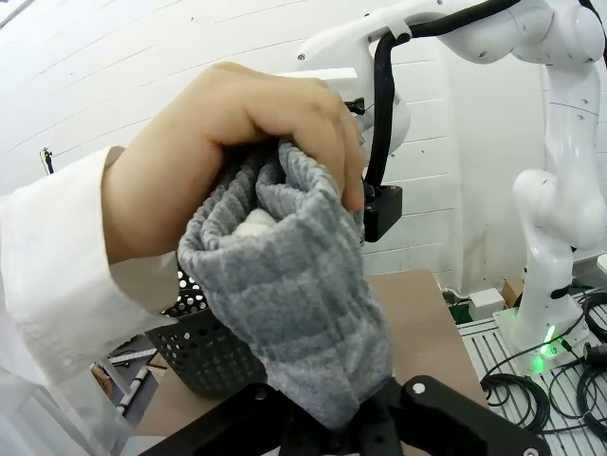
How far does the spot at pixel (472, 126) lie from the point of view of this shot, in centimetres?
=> 147.5
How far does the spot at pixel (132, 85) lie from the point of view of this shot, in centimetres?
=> 156.6
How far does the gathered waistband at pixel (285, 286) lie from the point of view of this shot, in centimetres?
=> 8.0
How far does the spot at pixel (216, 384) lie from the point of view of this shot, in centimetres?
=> 52.2
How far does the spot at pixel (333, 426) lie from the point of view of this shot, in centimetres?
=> 8.8
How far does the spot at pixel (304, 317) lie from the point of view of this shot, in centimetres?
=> 8.3
